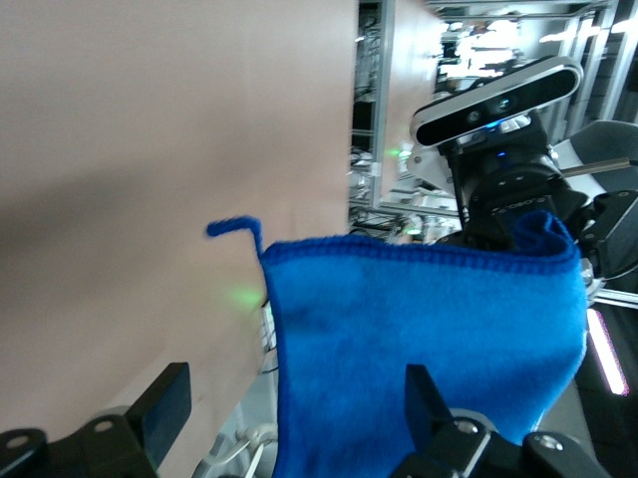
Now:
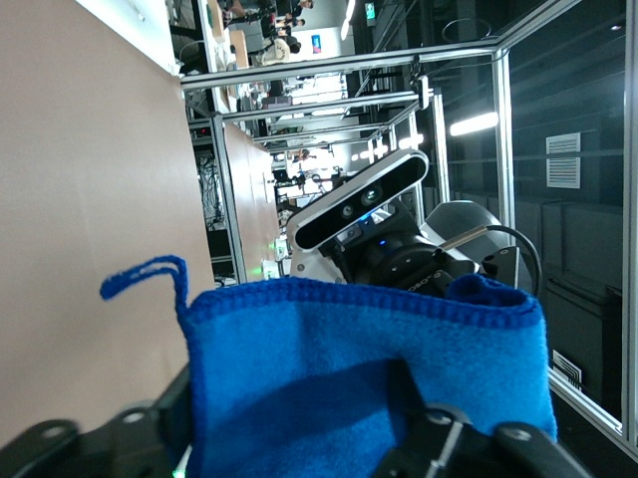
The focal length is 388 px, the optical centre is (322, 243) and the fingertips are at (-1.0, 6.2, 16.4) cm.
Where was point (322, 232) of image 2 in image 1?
[443, 133]
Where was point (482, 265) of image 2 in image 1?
[594, 201]
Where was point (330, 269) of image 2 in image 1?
[443, 168]
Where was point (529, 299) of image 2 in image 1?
[570, 249]
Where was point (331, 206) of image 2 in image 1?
[457, 109]
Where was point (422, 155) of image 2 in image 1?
[577, 69]
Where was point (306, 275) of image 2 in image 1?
[419, 170]
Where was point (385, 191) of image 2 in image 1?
[521, 102]
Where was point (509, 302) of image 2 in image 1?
[552, 250]
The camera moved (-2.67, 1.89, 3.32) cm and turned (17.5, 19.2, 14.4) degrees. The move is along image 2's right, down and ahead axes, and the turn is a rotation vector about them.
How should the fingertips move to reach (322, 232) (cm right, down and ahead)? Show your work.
Match in image 1: (443, 133)
Lens distortion: small
Corrected for the turn = (443, 133) rotated by (-17.5, -19.2, -14.4) degrees = (293, 247)
Disparity in x = 293 − 322 = -29 px
Pixels from centre = 293 − 322 = -29 px
Depth = (focal length × move right − pixels from centre × move ahead) / disparity = (388 × (-2.67) − (-29) × 3.32) / (-29) = (-1035.96 − (-96.28)) / (-29) = -939.68 / (-29) = 32.4 cm
Right of the camera = (x − centre x) × depth / focal length = (322 − 322) × 32.4 / 388 = 0.0 cm
Down from the camera = (y − centre y) × depth / focal length = (232 − 243) × 32.4 / 388 = -0.9 cm
From the fingertips = (right, down, depth) − fingertips = (0.0, -0.9, 32.4) − (-1.0, 6.2, 16.4) = (1.0, -7.1, 16.0) cm
Would closing now pinch that exact spot? no
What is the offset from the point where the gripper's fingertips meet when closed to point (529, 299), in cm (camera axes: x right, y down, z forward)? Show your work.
Match in image 1: (570, 249)
Lens distortion: small
Corrected for the turn = (570, 249) rotated by (-17.5, -19.2, -14.4) degrees = (428, 321)
Disparity in x = 428 − 529 = -101 px
Pixels from centre = 428 − 322 = 106 px
Depth = (focal length × move right − pixels from centre × move ahead) / disparity = (388 × (-2.67) − 106 × 3.32) / (-101) = (-1035.96 − 351.92) / (-101) = -1387.88 / (-101) = 13.7 cm
Right of the camera = (x − centre x) × depth / focal length = (529 − 322) × 13.7 / 388 = 7.3 cm
Down from the camera = (y − centre y) × depth / focal length = (299 − 243) × 13.7 / 388 = 2.0 cm
From the fingertips = (right, down, depth) − fingertips = (7.3, 2.0, 13.7) − (-1.0, 6.2, 16.4) = (8.3, -4.2, -2.7) cm
Would closing now pinch that exact spot? no
